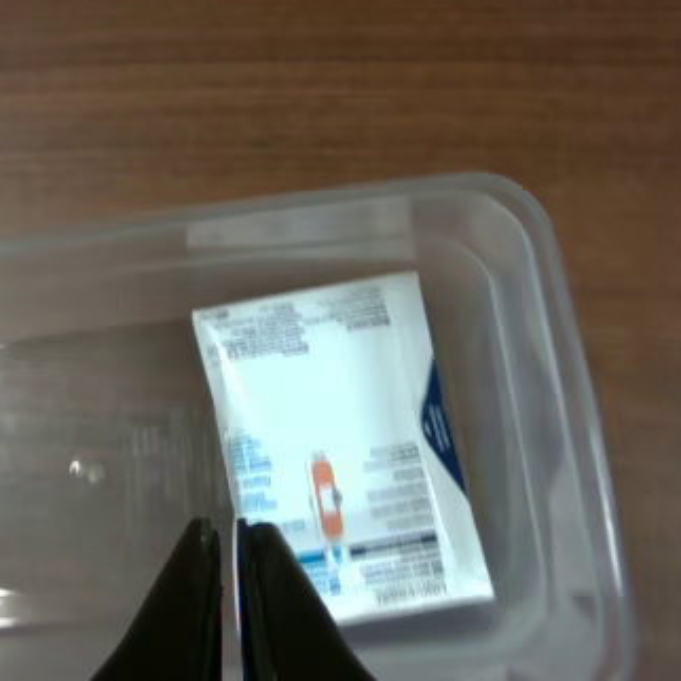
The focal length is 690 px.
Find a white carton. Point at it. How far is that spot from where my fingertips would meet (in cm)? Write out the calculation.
Where the fingertips would meet: pixel (243, 549), depth ≈ 9.5 cm
White carton: pixel (320, 354), depth ≈ 23.1 cm
Forward = object depth − fingertip depth = 23.1 − 9.5 = 13.6 cm
Right of the fingertips ≈ 2.5 cm
Down from the fingertips ≈ -1.6 cm
Straight-line distance = √(forward² + right² + down²) = √(13.6² + 2.5² + (-1.6)²) = 13.9 cm
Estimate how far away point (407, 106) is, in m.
0.292
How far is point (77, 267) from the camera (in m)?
0.293
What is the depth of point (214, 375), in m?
0.237
